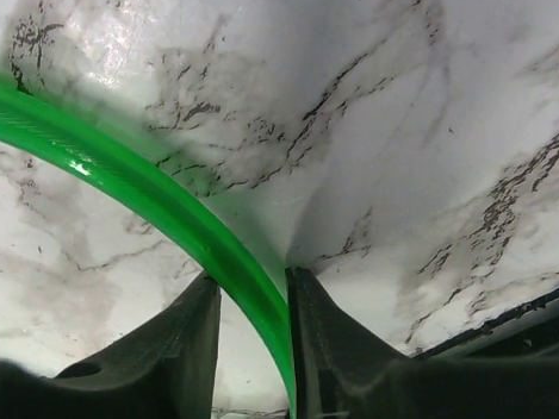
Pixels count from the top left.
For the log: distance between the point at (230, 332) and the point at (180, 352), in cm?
about 10.0 cm
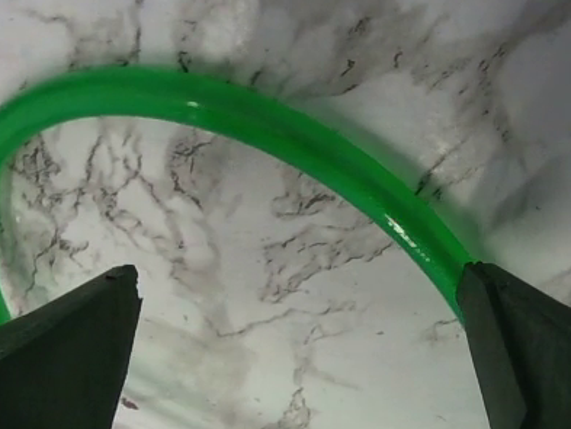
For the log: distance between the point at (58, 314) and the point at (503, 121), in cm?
about 10.5 cm
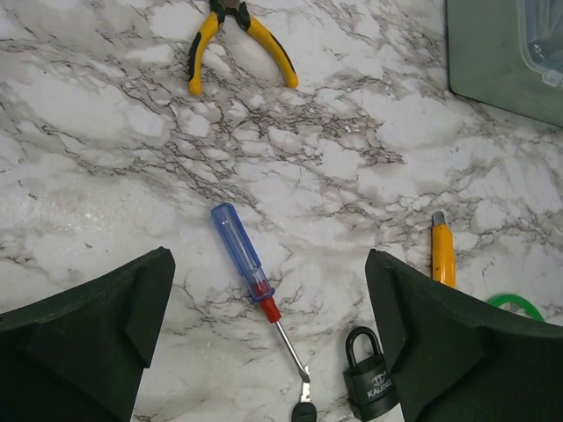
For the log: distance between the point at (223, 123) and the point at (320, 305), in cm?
about 21.0 cm
